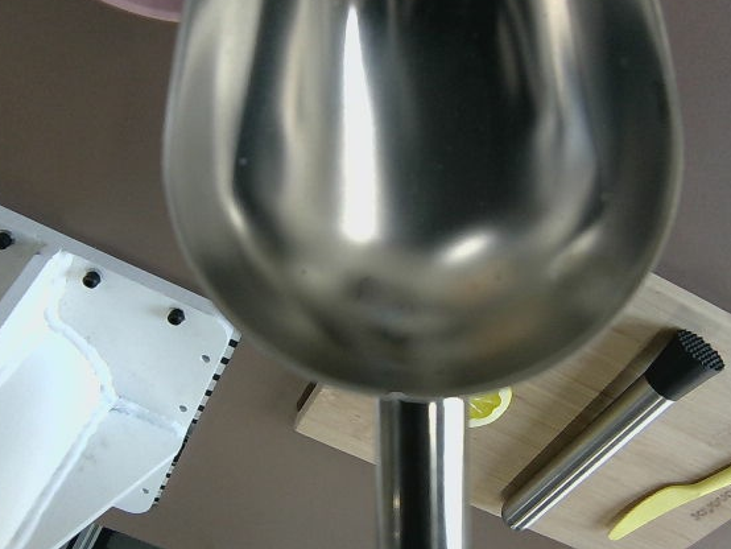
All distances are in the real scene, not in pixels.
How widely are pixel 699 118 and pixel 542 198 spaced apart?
24.7cm

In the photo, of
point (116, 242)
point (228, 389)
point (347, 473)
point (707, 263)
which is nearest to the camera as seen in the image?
point (707, 263)

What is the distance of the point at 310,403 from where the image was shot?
0.446m

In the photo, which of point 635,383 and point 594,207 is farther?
point 635,383

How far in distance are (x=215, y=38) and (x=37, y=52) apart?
0.278 m

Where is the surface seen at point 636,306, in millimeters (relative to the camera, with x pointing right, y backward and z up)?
(164, -370, -20)

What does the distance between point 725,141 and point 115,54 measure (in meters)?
0.335

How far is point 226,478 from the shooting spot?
20.81 inches

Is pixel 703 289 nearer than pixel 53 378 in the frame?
Yes

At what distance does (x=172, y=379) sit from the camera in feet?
1.480

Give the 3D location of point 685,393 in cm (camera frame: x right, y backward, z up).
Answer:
(19.4, -37.0, -7.2)

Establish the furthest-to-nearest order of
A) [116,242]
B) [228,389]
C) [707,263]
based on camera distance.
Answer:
[228,389] → [116,242] → [707,263]

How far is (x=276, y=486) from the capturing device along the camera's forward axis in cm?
52.8

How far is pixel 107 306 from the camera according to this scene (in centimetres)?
41.9

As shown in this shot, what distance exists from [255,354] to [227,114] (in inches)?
13.55

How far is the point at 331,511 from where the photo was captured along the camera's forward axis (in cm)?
53.8

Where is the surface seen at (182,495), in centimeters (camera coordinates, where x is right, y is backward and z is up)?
(-16.5, -54.9, -19.9)

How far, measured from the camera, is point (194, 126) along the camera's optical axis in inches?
4.43

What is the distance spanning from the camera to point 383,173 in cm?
12.7

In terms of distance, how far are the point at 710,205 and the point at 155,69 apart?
32.2 centimetres

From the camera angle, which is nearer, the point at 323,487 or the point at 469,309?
the point at 469,309

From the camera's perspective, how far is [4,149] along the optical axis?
37.7cm
